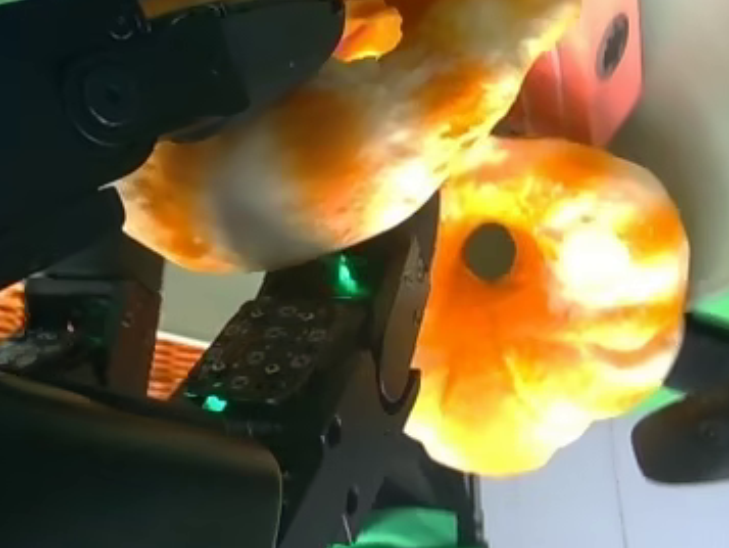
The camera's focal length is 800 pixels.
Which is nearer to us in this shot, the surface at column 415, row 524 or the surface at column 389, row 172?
the surface at column 389, row 172
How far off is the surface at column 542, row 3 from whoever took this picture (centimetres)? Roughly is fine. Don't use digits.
fourteen centimetres
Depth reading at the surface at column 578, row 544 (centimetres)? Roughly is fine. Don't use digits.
two hundred twenty-nine centimetres
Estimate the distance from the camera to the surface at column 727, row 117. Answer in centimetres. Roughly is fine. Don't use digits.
twenty-one centimetres
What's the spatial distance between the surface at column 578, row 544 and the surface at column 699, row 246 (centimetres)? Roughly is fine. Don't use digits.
two hundred twenty-seven centimetres
